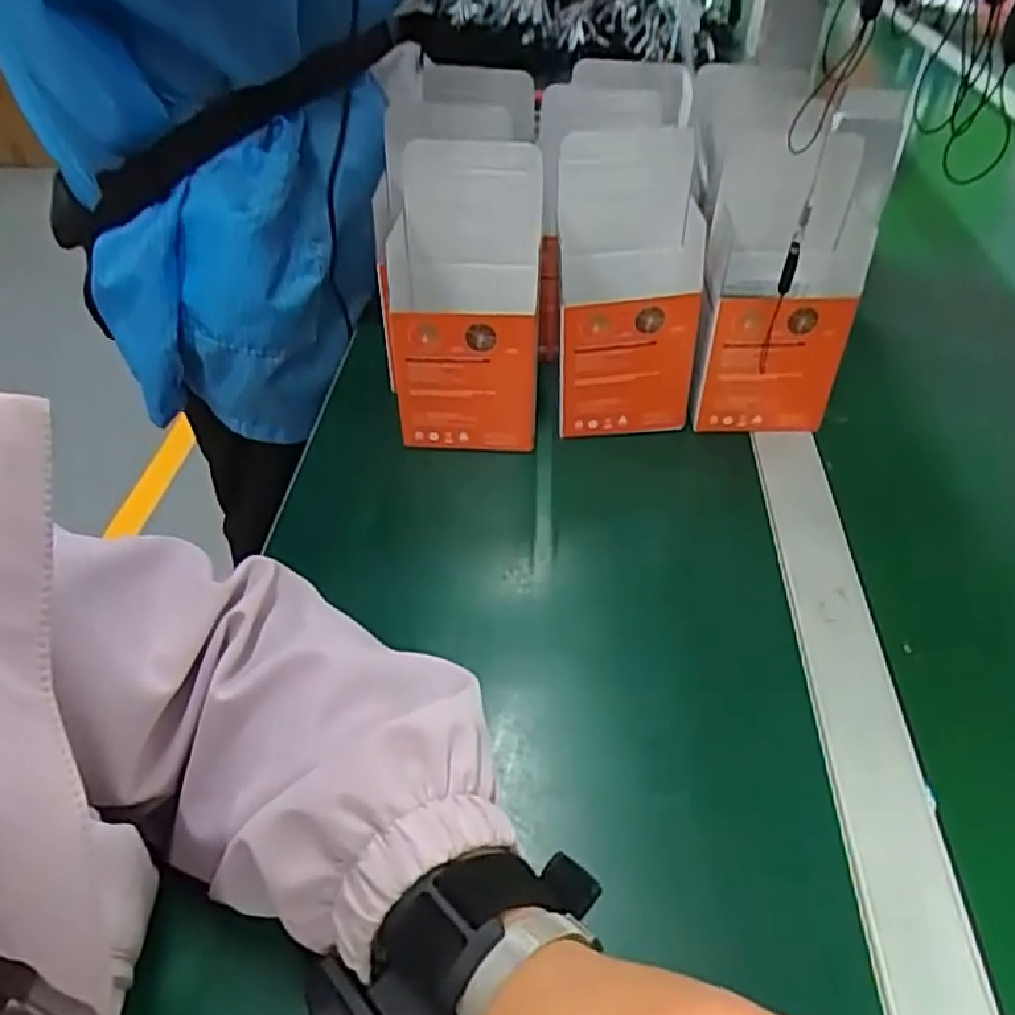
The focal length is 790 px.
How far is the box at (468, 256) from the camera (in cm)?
50.5
